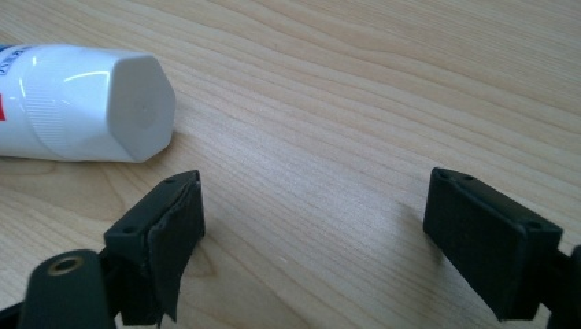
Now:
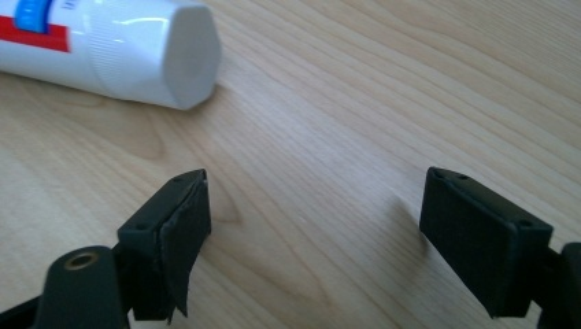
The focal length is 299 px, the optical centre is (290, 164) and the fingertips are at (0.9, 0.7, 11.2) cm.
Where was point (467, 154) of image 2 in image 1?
[440, 163]
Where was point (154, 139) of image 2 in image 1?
[113, 198]
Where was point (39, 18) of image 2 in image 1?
out of view
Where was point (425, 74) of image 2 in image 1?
[383, 92]
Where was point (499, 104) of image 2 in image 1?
[459, 111]
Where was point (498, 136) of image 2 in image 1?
[465, 141]
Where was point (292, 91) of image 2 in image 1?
[254, 127]
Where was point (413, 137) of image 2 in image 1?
[382, 155]
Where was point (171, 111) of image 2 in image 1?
[129, 166]
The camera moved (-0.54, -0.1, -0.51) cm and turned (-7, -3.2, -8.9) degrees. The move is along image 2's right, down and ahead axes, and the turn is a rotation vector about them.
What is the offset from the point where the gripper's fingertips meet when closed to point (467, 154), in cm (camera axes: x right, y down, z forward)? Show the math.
Match in image 1: (440, 163)
Lens distortion: small
Corrected for the turn = (440, 163) rotated by (7, 3.2, 8.9) degrees = (463, 151)
Shift in x = 463 - 467 = -4 px, too small to triangulate
Estimated depth ≈ 12.1 cm
Right of the camera = (x - centre x) · depth / focal length = (467 - 290) · 12.1 / 299 = 7.2 cm
Down from the camera = (y - centre y) · depth / focal length = (154 - 164) · 12.1 / 299 = -0.4 cm
Offset = (right, down, depth) - fingertips = (7.2, -0.4, 12.1) - (0.9, 0.7, 11.2) = (6.3, -1.1, 0.9) cm
Between the fingers? no
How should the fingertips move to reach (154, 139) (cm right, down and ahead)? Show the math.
Match in image 1: (113, 198)
Lens distortion: small
Corrected for the turn = (113, 198) rotated by (7, 3.2, 8.9) degrees = (135, 135)
Shift in x = 135 - 154 = -19 px
Pixels from centre = 135 - 290 = -155 px
Depth = (focal length · move right - pixels from centre · move ahead) / shift = (299 · (-0.54) - (-155) · (-0.51)) / (-19) = (-161.46 - 79.05) / (-19) = -240.51 / (-19) = 12.7 cm
Right of the camera = (x - centre x) · depth / focal length = (154 - 290) · 12.7 / 299 = -5.8 cm
Down from the camera = (y - centre y) · depth / focal length = (139 - 164) · 12.7 / 299 = -1.1 cm
Offset = (right, down, depth) - fingertips = (-5.8, -1.1, 12.7) - (0.9, 0.7, 11.2) = (-6.7, -1.8, 1.5) cm
Between the fingers? no
